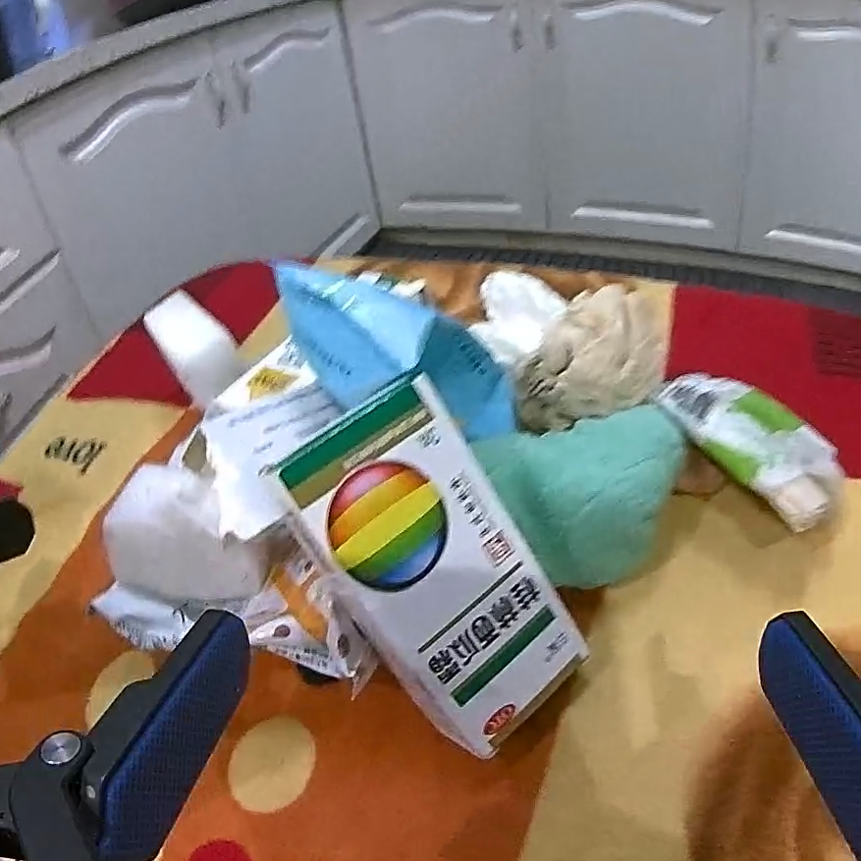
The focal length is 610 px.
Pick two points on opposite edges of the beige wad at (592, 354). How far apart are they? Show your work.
True size ≈ 6.3 cm
Endpoints: (517, 375), (667, 334)
Size in the image = √((667 - 517)² + (375 - 334)²) = 156 px
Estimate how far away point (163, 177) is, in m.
0.80
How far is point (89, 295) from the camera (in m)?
0.72
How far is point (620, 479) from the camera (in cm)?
19.5
